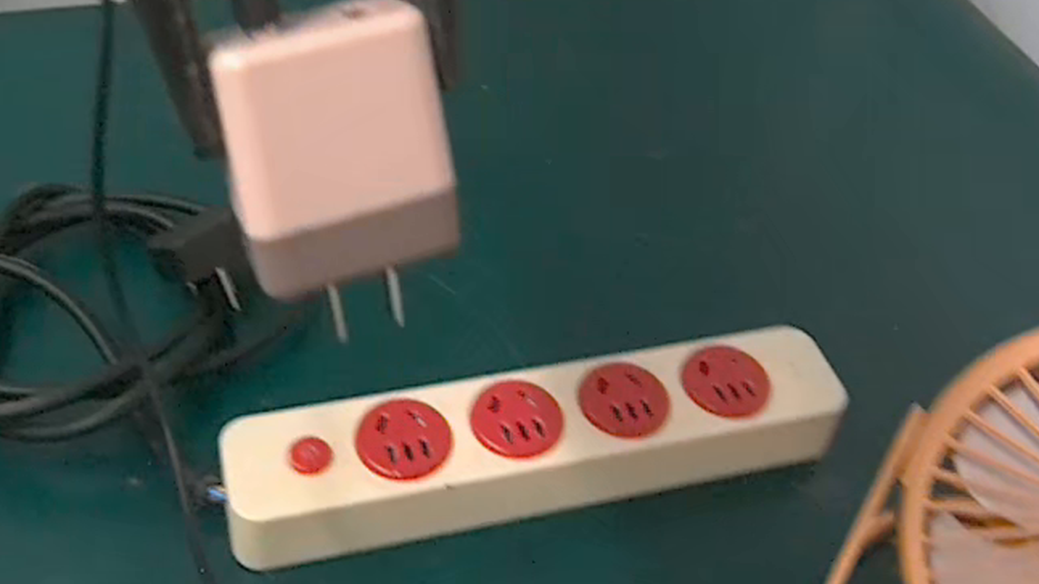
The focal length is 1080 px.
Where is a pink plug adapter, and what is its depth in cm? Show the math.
Location: (324, 89)
Endpoints: (229, 165), (444, 126)
Span in pixels = sqrt((444 - 229)**2 + (165 - 126)**2) = 219 px
Actual span ~ 3.9 cm
Distance = focal length * actual span / span in pixels = 1080 * 3.9 / 219 = 19.2 cm
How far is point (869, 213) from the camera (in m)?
0.611
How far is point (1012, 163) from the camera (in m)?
0.663
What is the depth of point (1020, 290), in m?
0.578
